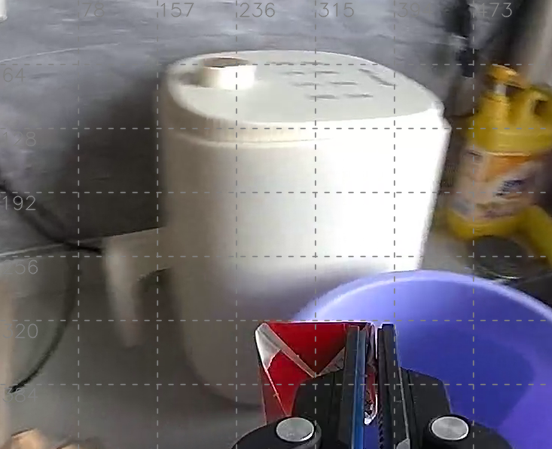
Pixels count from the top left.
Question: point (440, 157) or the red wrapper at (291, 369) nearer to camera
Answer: the red wrapper at (291, 369)

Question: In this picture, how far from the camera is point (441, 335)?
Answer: 29.9 centimetres

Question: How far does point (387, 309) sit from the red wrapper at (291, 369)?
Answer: 16.0 centimetres

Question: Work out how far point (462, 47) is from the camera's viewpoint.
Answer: 48.6 centimetres

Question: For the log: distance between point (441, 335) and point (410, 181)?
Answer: 10.8 centimetres

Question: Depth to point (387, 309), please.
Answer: 28.8 centimetres

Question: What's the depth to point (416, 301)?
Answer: 29.0 centimetres

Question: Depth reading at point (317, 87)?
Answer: 31.9 centimetres

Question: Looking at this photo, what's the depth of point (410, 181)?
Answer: 30.0 centimetres

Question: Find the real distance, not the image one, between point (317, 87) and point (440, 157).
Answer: 10.1 centimetres

